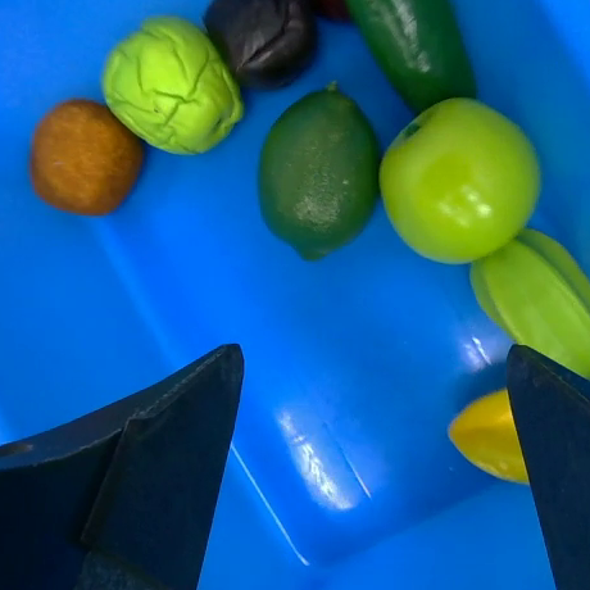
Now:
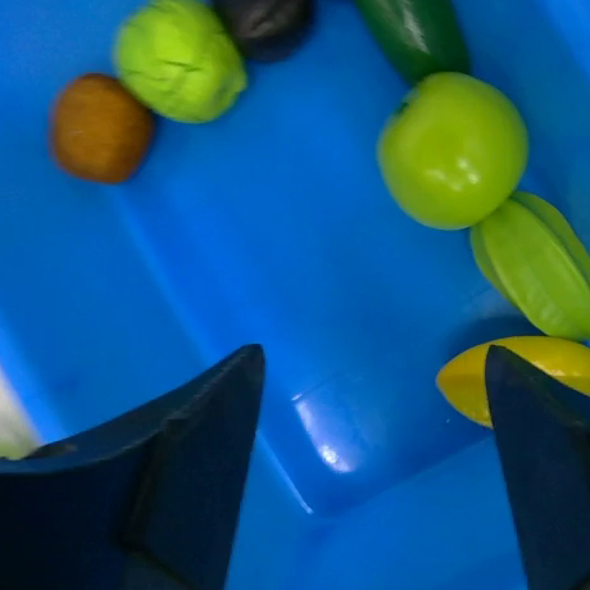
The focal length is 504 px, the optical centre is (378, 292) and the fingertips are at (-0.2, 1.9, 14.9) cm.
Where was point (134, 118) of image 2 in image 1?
[121, 148]
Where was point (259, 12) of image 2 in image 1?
[258, 41]
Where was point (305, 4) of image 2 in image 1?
[309, 33]
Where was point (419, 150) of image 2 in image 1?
[425, 178]
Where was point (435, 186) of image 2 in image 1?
[440, 219]
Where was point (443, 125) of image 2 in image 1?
[450, 152]
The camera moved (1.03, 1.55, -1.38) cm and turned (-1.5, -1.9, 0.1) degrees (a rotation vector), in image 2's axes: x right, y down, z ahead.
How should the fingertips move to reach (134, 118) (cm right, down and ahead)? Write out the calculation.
Same point in image 1: (121, 148)
Lens distortion: small
Without the rotation = (121, 148) rotated by (1.5, 1.9, -0.1) degrees = (140, 137)
Disparity in y = 137 - 118 = 19 px
Pixels from centre = 137 - 292 = -155 px
Depth = (focal length * move down - pixels from centre * move ahead) / disparity = (504 * 1.55 - (-155) * (-1.38)) / 19 = (781.2 - 213.9) / 19 = 567.3 / 19 = 29.9 cm
Right of the camera: about -14.6 cm
Down from the camera: about -10.4 cm
Offset = (right, down, depth) - fingertips = (-14.6, -10.4, 29.9) - (-0.2, 1.9, 14.9) = (-14.4, -12.3, 15.0) cm
Would closing now pinch that exact spot? no
